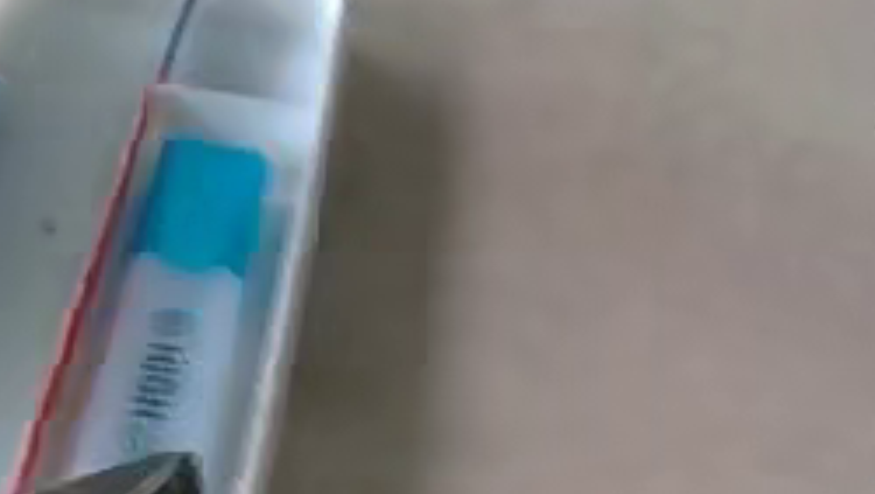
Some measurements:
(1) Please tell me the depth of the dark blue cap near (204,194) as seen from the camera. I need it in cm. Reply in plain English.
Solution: Relative to the camera, the dark blue cap near (204,194) sits at a depth of 26.2 centimeters.
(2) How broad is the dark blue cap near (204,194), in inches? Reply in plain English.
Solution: Edge to edge, the dark blue cap near (204,194) spans 0.9 inches.
